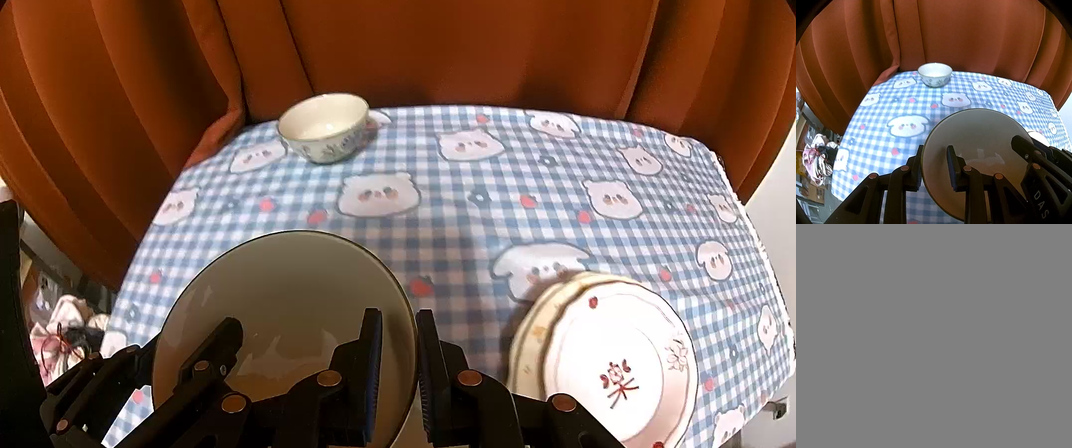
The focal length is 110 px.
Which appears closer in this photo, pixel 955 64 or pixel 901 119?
pixel 901 119

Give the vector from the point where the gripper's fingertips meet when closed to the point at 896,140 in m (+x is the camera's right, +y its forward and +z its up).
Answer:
(-0.102, 0.133, -0.018)

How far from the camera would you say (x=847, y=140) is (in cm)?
25.4

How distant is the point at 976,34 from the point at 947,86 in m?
0.28

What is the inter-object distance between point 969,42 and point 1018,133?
0.44 m

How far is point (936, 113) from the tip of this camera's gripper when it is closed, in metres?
0.20

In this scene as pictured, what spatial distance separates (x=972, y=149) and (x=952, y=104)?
0.23 meters

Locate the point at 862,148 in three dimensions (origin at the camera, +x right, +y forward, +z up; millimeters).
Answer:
(-207, 243, -80)

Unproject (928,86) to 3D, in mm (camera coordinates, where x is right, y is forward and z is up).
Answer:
(-26, 403, 133)

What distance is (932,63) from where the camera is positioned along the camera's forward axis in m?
0.39

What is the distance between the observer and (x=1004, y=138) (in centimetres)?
11.3

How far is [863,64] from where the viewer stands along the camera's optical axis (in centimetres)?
37.4

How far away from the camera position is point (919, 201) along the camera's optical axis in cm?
17.5

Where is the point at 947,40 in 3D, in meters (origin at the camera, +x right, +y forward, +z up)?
(0.050, 0.351, 0.335)

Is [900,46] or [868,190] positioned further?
[900,46]

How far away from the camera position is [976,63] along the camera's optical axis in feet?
1.43

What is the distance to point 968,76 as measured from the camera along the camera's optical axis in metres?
0.47

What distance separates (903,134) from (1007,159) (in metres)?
0.24

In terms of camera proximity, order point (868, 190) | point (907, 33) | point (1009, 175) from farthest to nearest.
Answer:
1. point (907, 33)
2. point (1009, 175)
3. point (868, 190)

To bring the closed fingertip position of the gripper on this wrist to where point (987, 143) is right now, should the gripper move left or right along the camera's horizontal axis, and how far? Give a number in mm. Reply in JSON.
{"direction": "right", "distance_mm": 70}

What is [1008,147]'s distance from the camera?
11.0cm

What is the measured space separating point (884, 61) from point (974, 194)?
632mm

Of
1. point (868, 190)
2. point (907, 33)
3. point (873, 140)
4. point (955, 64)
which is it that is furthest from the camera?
point (955, 64)

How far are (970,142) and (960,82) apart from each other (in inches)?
14.10

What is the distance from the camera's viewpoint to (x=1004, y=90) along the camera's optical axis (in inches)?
16.16

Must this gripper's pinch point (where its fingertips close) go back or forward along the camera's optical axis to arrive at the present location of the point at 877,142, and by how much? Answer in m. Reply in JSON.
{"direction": "forward", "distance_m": 0.128}
